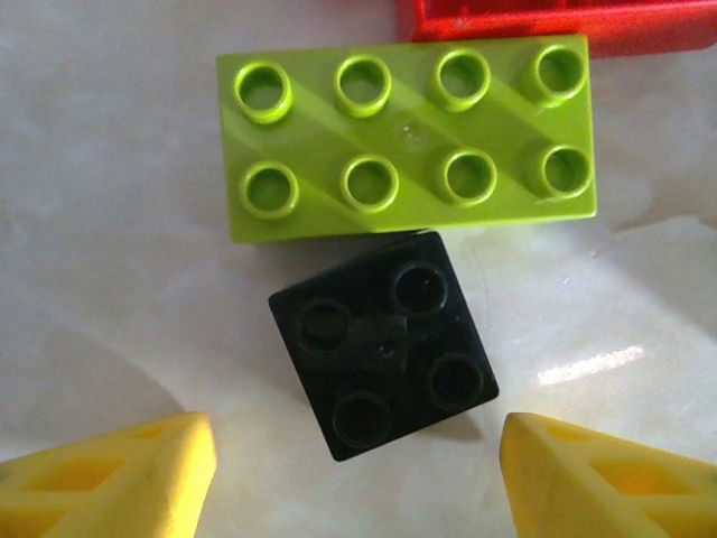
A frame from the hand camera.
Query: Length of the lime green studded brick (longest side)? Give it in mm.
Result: around 62 millimetres
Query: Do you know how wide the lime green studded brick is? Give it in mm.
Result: That'd be about 30 millimetres.
